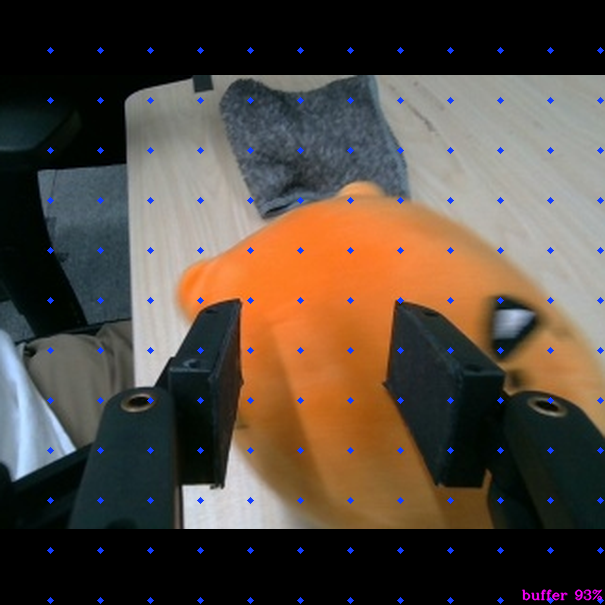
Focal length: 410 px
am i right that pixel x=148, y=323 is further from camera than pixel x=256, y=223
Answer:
No
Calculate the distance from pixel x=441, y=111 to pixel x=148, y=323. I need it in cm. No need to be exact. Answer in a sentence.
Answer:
As the crow flies, pixel x=441, y=111 to pixel x=148, y=323 is 31 centimetres.
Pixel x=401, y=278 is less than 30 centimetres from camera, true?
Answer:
Yes
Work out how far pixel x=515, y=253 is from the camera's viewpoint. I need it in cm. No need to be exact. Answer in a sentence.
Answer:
The camera sees pixel x=515, y=253 at a depth of 27 centimetres.
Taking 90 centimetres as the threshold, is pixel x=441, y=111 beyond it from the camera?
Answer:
No
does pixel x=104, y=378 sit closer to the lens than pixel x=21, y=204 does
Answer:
Yes
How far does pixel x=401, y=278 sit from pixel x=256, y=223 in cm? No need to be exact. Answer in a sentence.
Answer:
distance from pixel x=256, y=223 to pixel x=401, y=278 is roughly 19 centimetres
